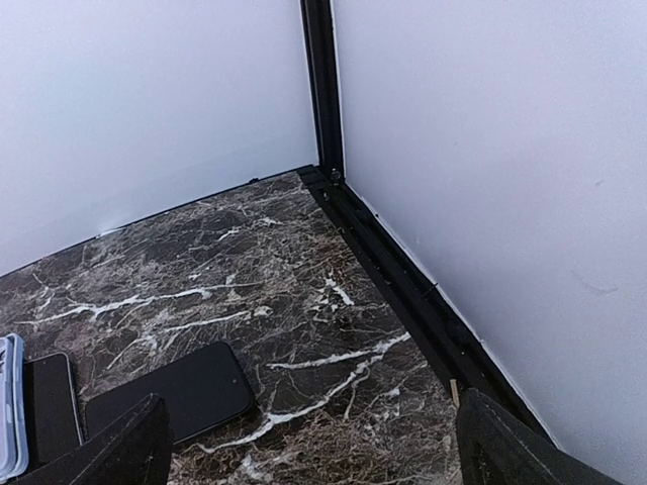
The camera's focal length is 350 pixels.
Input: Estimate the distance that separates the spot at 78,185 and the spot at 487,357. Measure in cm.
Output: About 52.1 cm apart.
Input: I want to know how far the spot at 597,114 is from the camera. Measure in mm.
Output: Close to 124 mm.
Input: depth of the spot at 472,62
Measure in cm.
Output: Somewhere near 19.9 cm.
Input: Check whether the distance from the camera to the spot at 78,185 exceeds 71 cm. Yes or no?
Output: no
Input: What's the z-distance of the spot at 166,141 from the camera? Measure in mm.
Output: Maybe 418 mm.
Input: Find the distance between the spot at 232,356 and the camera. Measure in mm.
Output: Its depth is about 263 mm.
